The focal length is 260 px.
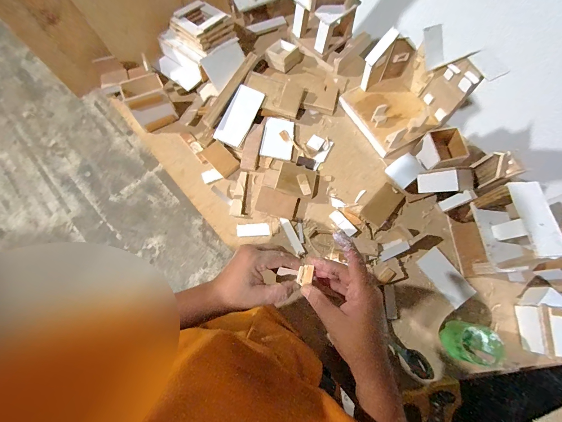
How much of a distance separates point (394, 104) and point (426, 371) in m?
0.514

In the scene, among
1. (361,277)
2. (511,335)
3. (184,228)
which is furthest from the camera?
(184,228)

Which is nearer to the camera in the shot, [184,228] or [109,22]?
[109,22]

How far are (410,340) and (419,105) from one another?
472 millimetres

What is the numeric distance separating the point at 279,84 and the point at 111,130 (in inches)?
57.89

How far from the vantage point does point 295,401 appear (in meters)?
0.265

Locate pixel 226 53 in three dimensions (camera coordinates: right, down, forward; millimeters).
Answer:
(-120, -355, 588)

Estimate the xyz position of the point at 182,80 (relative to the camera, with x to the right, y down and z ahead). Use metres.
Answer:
(-0.230, -0.304, 0.614)

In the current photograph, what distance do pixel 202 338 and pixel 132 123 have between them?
0.526 metres

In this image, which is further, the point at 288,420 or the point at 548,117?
the point at 548,117

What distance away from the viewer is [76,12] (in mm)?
515

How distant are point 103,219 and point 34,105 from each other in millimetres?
944

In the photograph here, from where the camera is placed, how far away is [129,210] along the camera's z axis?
145.9 centimetres

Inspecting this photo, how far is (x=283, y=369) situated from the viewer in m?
0.300

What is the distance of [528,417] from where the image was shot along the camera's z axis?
15.81 inches

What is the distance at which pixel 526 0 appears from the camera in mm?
685

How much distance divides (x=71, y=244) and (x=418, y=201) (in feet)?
5.500

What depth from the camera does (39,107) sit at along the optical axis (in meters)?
1.676

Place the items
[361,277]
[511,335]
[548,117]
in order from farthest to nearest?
[548,117], [511,335], [361,277]

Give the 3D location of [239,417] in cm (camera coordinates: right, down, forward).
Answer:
(-3.5, 17.9, 23.0)

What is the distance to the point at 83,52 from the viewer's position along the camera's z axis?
0.575 metres

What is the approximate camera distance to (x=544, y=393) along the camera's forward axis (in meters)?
0.404

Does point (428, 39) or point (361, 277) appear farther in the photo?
point (428, 39)
